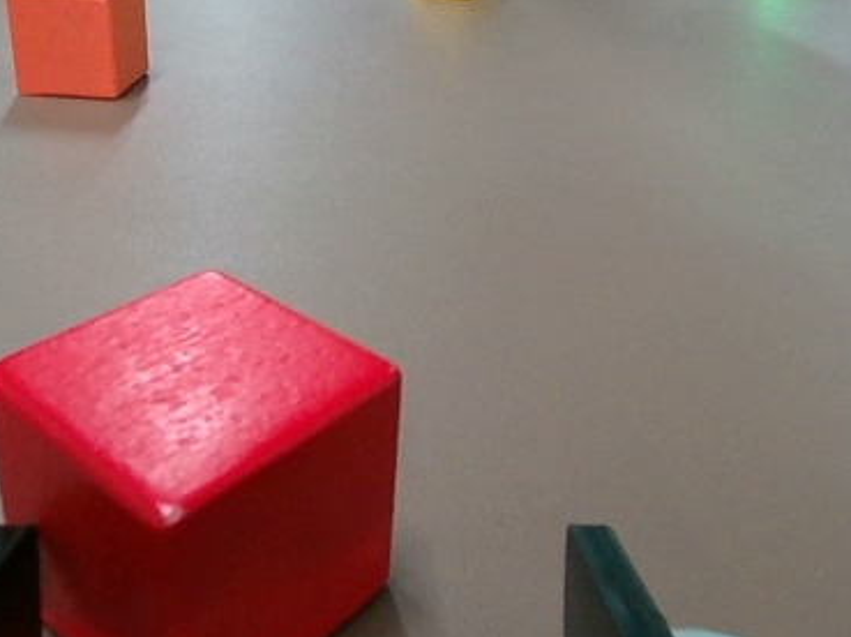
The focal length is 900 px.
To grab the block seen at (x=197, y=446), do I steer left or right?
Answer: left
